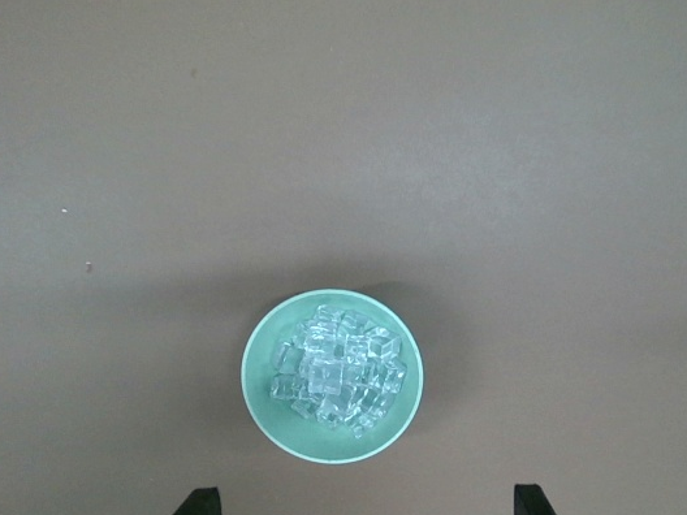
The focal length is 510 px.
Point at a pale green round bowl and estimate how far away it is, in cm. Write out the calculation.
Pixel: (307, 440)
Edge pixels: (241, 376), (422, 376)
Apparent span = 422 − 241 = 181 px
Real span ≈ 13.4 cm
Depth = focal length × real span / apparent span = 510 × 13.4 / 181 = 37.8 cm
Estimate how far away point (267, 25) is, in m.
0.379
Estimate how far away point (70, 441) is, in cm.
43.1
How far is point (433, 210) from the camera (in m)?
0.406
